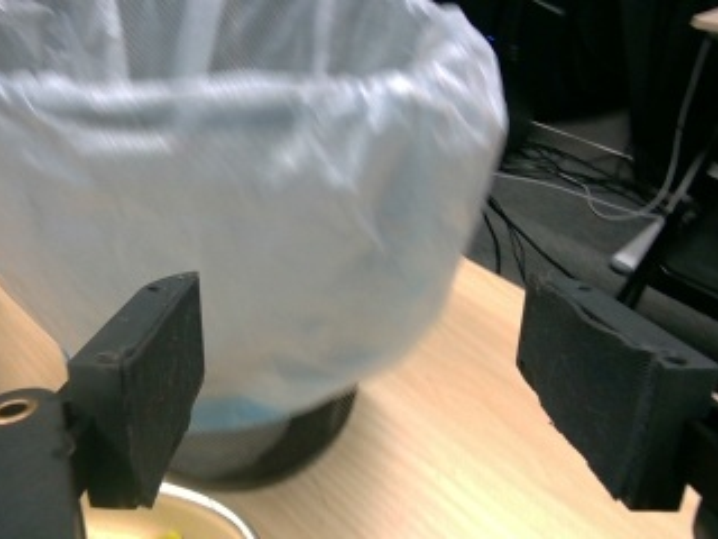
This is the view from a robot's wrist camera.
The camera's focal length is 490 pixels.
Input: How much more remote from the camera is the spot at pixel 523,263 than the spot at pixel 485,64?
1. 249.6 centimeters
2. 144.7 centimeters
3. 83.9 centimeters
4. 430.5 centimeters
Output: 2
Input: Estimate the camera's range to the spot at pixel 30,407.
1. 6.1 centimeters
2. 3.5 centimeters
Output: 1
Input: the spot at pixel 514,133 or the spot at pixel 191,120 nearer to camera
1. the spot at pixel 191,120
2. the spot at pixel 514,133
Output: 1
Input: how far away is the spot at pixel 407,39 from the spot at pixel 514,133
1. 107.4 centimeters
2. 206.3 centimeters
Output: 2
